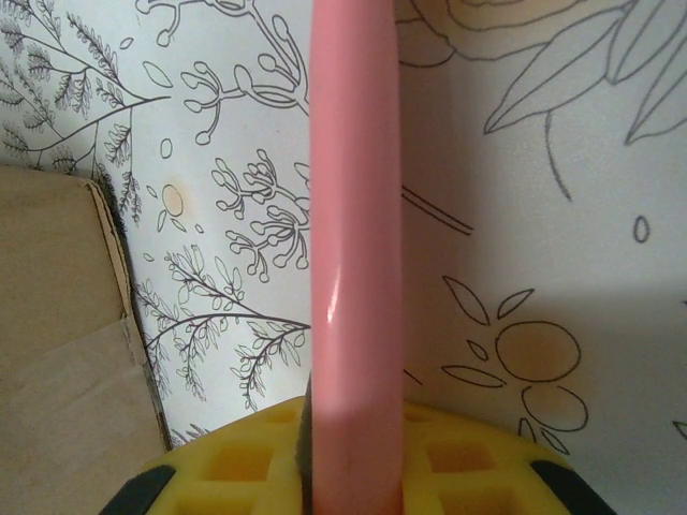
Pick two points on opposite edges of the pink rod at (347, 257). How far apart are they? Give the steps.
Actual size ≈ 1.1 cm
Edges: (312, 257), (399, 257)
Apparent size = 399 - 312 = 87 px
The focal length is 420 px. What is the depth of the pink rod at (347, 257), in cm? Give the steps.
Distance = focal length * actual size / apparent size = 420 * 1.1 / 87 = 5.3 cm
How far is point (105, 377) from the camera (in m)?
0.141
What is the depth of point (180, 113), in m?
0.098
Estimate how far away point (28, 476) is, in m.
0.127
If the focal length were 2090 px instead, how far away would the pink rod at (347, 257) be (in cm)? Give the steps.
Distance = focal length * actual size / apparent size = 2090 * 1.1 / 87 = 26.4 cm
